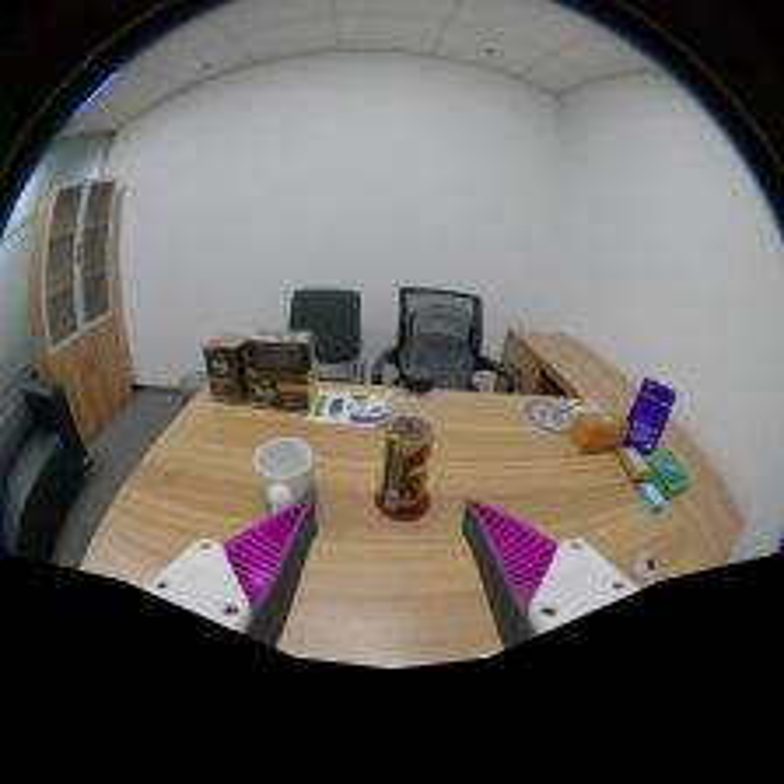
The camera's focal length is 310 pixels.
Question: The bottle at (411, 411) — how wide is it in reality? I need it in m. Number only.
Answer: 0.062

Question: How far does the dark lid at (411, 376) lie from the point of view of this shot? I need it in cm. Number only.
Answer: 35.9

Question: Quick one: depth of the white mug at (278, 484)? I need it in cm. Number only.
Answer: 37.1

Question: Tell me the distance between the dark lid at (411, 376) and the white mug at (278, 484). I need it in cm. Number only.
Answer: 22.4

